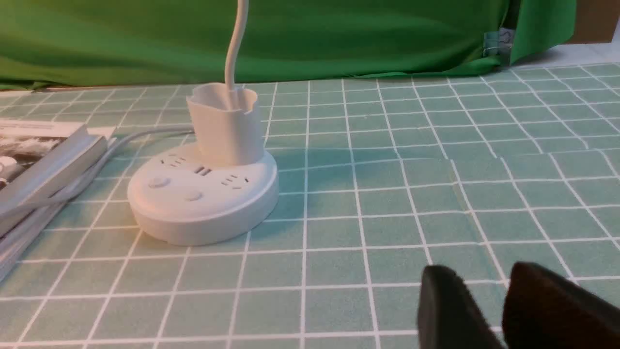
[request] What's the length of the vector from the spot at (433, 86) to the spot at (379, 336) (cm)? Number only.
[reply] 40.8
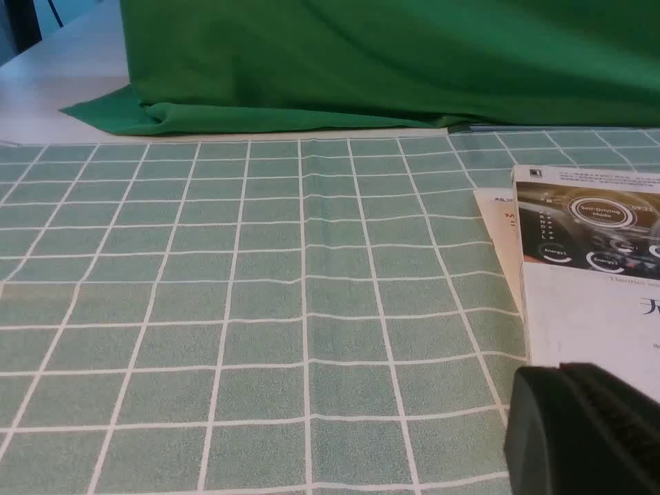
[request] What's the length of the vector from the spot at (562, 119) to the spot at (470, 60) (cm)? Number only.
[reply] 10.7
